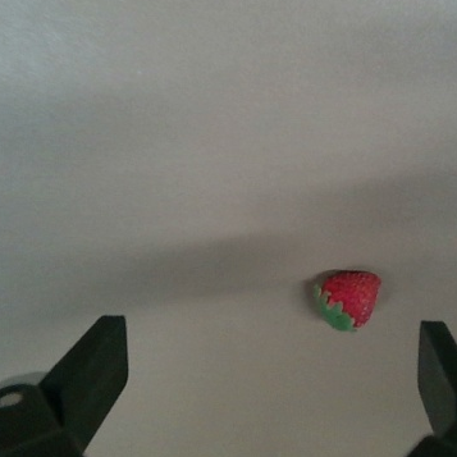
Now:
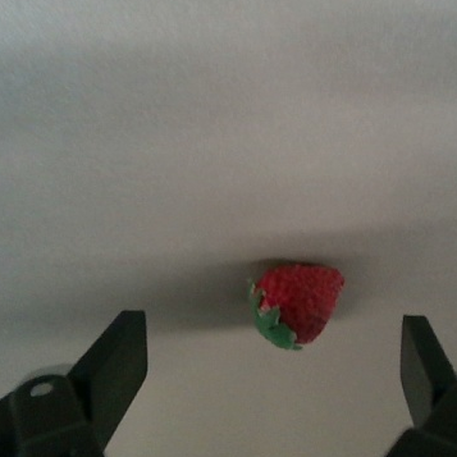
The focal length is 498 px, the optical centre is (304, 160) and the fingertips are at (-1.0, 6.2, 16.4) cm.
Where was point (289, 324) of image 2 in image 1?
[349, 313]
